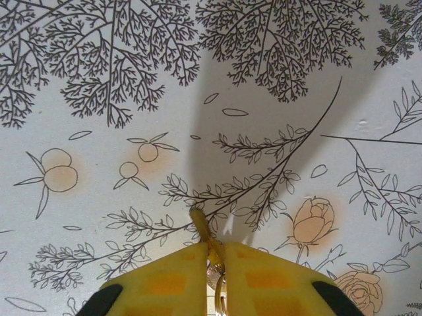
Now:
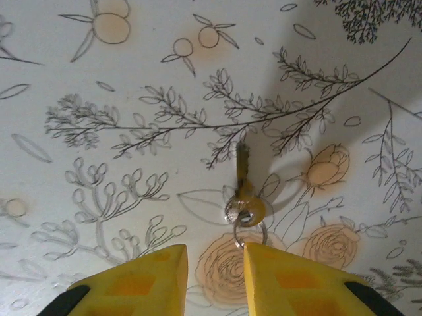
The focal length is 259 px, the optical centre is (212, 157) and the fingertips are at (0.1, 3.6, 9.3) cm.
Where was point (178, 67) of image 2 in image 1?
[130, 188]
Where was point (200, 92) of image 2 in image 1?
[158, 202]
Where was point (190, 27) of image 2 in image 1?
[128, 150]
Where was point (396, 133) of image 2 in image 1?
[369, 165]
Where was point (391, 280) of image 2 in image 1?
out of view
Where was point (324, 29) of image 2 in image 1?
[253, 103]
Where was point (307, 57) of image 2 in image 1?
[247, 132]
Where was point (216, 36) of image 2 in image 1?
[154, 149]
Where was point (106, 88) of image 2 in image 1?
[73, 229]
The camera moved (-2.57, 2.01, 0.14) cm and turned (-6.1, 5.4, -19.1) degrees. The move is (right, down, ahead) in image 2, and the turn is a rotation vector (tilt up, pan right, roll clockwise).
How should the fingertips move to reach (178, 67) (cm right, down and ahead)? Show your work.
Match in image 1: (130, 188)
Lens distortion: small
Without the rotation = (130, 188) rotated by (6.1, -5.4, 19.1) degrees = (101, 128)
Parallax in x = 101 − 178 = -77 px
Pixels from centre = 101 − 212 = -111 px
Depth = (focal length × move right − pixels from centre × move ahead) / parallax = (259 × (-2.57) − (-111) × 0.14) / (-77) = (-665.63 − (-15.54)) / (-77) = -650.09 / (-77) = 8.4 cm
Right of the camera = (x − centre x) × depth / focal length = (178 − 212) × 8.4 / 259 = -1.1 cm
Down from the camera = (y − centre y) × depth / focal length = (67 − 157) × 8.4 / 259 = -2.9 cm
From the fingertips = (right, down, depth) − fingertips = (-1.1, -2.9, 8.4) − (0.1, 3.6, 9.3) = (-1.2, -6.5, -0.9) cm
Between the fingers? no
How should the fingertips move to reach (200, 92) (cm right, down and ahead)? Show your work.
Match in image 1: (158, 202)
Lens distortion: small
Without the rotation = (158, 202) rotated by (6.1, -5.4, 19.1) degrees = (125, 151)
Parallax in x = 125 − 200 = -75 px
Pixels from centre = 125 − 212 = -87 px
Depth = (focal length × move right − pixels from centre × move ahead) / parallax = (259 × (-2.57) − (-87) × 0.14) / (-75) = (-665.63 − (-12.18)) / (-75) = -653.45 / (-75) = 8.7 cm
Right of the camera = (x − centre x) × depth / focal length = (200 − 212) × 8.7 / 259 = -0.4 cm
Down from the camera = (y − centre y) × depth / focal length = (92 − 157) × 8.7 / 259 = -2.2 cm
From the fingertips = (right, down, depth) − fingertips = (-0.4, -2.2, 8.7) − (0.1, 3.6, 9.3) = (-0.5, -5.8, -0.6) cm
Between the fingers? no
